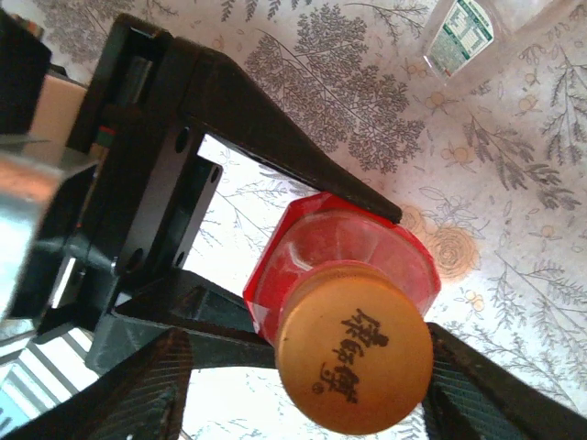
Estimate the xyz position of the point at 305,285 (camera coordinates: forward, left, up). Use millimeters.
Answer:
(74, -2, -13)

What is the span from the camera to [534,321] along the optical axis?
277 mm

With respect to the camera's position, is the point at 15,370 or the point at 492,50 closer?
the point at 492,50

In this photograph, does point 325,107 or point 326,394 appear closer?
point 326,394

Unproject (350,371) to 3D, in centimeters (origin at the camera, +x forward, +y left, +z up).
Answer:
(6.8, -1.1, -2.8)

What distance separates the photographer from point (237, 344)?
0.113 metres

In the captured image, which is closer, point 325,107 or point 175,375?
point 175,375

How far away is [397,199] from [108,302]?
0.225 metres

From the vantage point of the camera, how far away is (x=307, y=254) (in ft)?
0.352

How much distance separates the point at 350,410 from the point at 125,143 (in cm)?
8.5

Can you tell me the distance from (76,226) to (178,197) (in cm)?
4.9

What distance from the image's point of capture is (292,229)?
0.376 ft

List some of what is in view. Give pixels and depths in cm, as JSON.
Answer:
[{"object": "labelled bottle", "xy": [463, 32], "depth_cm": 21.0}]

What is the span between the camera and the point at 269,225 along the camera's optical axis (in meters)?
0.292

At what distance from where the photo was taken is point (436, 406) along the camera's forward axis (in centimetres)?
8.2

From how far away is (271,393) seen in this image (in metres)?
0.296

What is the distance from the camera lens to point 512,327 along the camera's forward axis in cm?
27.8
